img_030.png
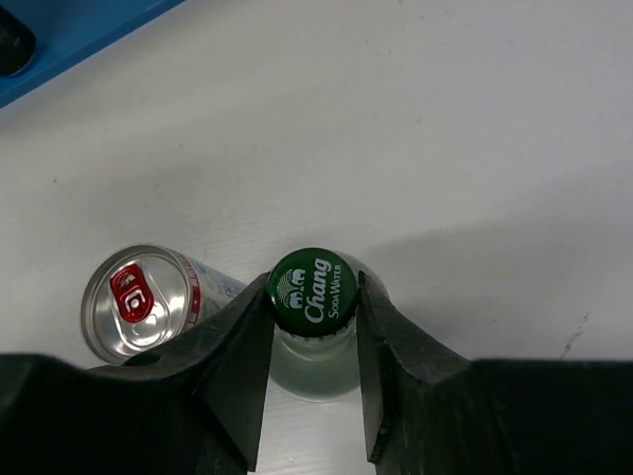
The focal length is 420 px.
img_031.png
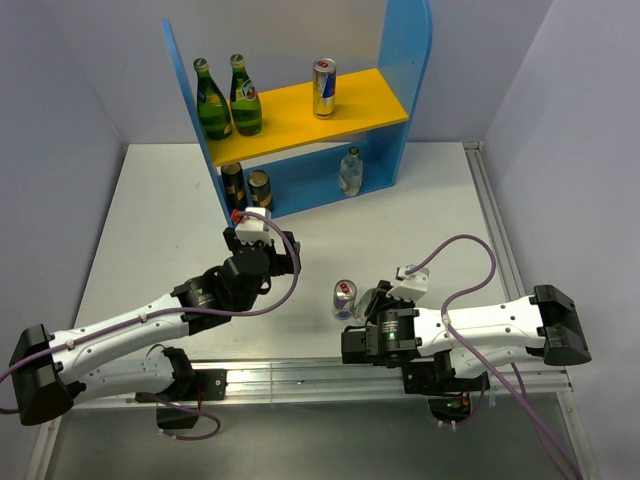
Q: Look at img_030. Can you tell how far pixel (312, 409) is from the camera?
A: ~275 millimeters
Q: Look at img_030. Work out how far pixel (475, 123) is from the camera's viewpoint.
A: ~306 millimeters
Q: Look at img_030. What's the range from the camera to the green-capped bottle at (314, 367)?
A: ~155 millimeters
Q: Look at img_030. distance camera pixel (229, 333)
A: ~92 millimeters
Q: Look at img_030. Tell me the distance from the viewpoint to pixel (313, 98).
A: ~345 millimeters
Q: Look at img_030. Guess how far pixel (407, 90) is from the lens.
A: ~327 millimeters
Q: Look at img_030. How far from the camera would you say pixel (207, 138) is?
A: ~357 millimeters
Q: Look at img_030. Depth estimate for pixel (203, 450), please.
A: ~72 millimeters
